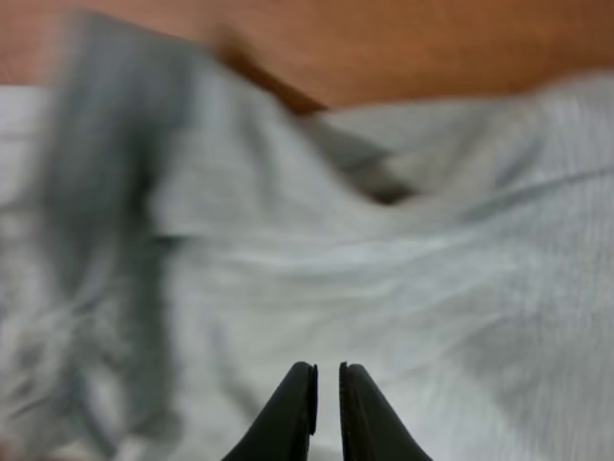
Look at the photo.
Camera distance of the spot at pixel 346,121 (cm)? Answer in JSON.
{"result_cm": 15.1}

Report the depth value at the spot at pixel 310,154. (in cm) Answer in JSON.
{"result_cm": 15.3}

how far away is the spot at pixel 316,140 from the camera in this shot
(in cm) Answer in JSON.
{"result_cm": 15.6}

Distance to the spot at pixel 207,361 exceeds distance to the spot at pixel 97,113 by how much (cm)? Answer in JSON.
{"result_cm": 3.3}

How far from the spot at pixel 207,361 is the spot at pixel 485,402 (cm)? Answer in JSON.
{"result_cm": 11.7}

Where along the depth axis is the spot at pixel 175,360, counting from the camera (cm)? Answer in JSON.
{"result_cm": 19.5}

